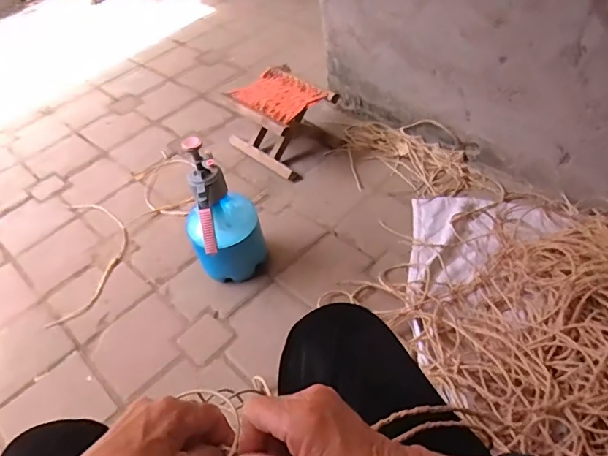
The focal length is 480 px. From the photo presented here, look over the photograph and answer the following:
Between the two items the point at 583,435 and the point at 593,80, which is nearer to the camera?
the point at 583,435

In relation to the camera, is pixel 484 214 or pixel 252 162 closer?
pixel 484 214

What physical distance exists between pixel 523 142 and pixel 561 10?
34.9 centimetres

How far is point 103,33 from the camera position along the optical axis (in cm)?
244.2

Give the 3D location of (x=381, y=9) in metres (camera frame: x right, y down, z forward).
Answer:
(0.203, -0.573, 1.270)

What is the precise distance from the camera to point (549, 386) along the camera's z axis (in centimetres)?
84.0

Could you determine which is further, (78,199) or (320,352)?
(78,199)

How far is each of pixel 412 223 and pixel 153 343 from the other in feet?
2.261

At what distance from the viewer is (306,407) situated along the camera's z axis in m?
0.315

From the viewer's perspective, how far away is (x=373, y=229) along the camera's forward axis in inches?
48.74

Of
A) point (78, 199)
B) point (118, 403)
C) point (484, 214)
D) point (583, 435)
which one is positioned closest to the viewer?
point (583, 435)

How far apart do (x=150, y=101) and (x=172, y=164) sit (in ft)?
1.412

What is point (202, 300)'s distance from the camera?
44.40 inches

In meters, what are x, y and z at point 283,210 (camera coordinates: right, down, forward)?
(-0.056, -0.048, 1.304)

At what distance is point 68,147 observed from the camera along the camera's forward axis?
165.0 cm

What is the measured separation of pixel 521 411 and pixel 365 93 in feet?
3.361

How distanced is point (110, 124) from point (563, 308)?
59.39 inches

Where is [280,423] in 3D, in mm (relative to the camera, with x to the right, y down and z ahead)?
(-15, 127, 313)

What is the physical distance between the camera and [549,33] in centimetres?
101.5

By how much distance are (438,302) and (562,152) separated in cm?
52.2

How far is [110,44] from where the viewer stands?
2.378 m

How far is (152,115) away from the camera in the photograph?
172.9cm

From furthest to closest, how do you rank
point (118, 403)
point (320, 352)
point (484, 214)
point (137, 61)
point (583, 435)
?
1. point (137, 61)
2. point (484, 214)
3. point (118, 403)
4. point (583, 435)
5. point (320, 352)
